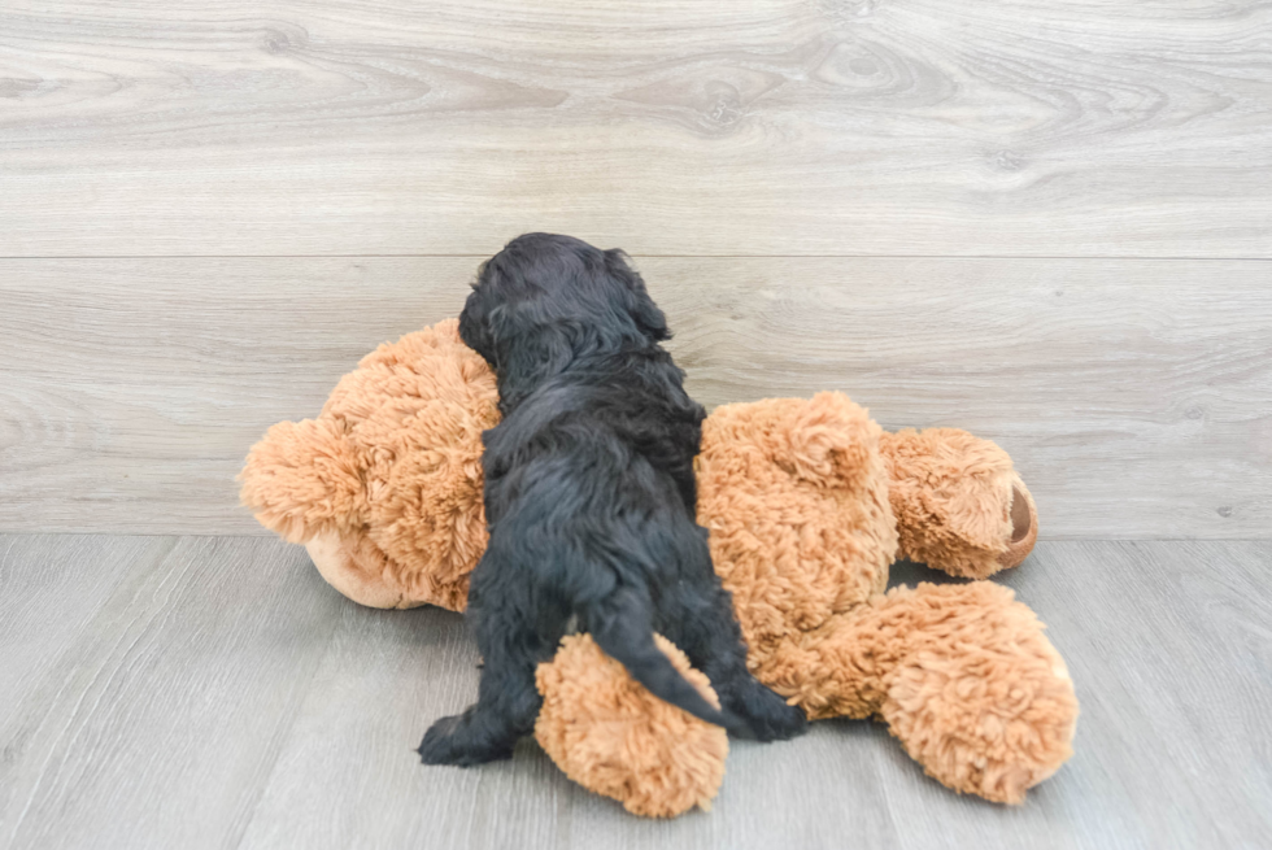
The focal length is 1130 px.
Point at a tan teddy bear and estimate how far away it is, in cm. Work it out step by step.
Position in the image: (767, 553)
Endpoints: (248, 456), (1059, 657)
Span in pixels = sqrt((1059 - 248)^2 + (657 - 456)^2) = 836 px
Actual span ≈ 47.2 cm
Distance from the camera = focal length * actual span / span in pixels = 1130 * 47.2 / 836 = 63.8 cm
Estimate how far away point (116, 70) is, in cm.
73.1
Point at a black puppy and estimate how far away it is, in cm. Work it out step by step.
Position in the image: (591, 502)
Endpoints: (556, 238), (653, 693)
Span in pixels = sqrt((653 - 556)^2 + (693 - 238)^2) = 465 px
Actual span ≈ 24.1 cm
Distance from the camera = focal length * actual span / span in pixels = 1130 * 24.1 / 465 = 58.6 cm
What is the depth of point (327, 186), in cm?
74.7
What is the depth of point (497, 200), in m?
0.74
